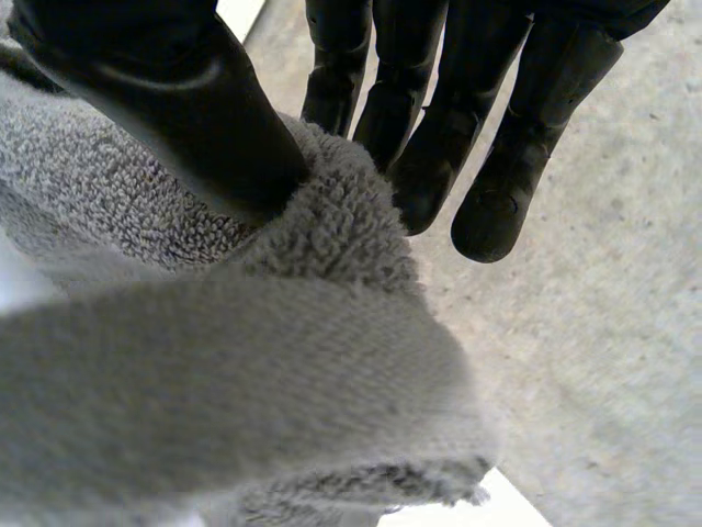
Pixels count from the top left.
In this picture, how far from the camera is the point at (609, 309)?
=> 58.4 cm
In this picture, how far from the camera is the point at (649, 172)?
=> 56.4 cm
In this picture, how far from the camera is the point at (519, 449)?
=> 63.7 cm
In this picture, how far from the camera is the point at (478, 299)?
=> 67.3 cm
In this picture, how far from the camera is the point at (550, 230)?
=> 62.3 cm
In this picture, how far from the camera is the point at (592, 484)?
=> 58.8 cm
